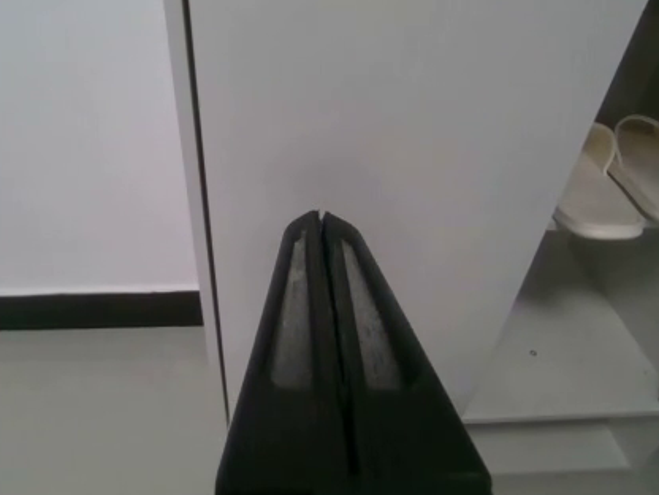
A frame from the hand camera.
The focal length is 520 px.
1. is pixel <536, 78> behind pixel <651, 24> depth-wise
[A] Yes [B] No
[B] No
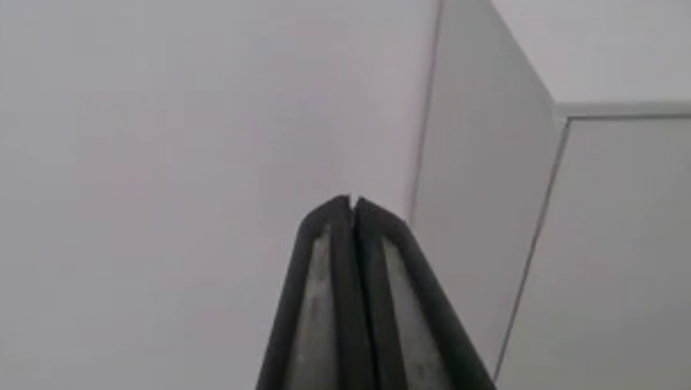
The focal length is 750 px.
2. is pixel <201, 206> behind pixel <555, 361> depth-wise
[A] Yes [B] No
[A] Yes
